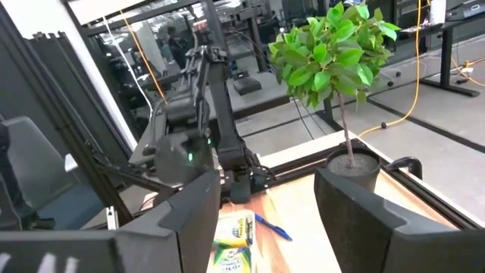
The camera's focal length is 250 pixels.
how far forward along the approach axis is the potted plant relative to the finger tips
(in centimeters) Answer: 32.2 cm forward.
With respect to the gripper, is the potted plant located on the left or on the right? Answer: Going by the photo, right.
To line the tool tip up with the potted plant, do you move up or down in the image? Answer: Go up.
